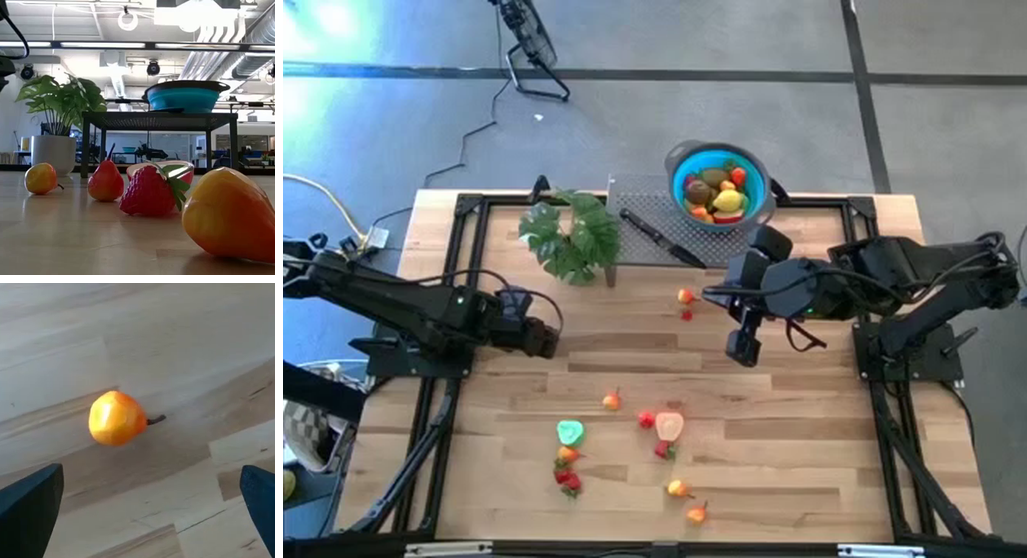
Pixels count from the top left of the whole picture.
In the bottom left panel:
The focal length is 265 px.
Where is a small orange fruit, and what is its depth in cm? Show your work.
Location: (117, 419)
Endpoints: (106, 391), (135, 436)
Apparent size = √((135 - 106)² + (436 - 391)²) = 54 px
Real size ≈ 3.1 cm
Depth = focal length · real size / apparent size = 265 · 3.1 / 54 = 15.2 cm
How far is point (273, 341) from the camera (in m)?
0.191
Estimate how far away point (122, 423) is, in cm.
14.9
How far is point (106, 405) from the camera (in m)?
0.150
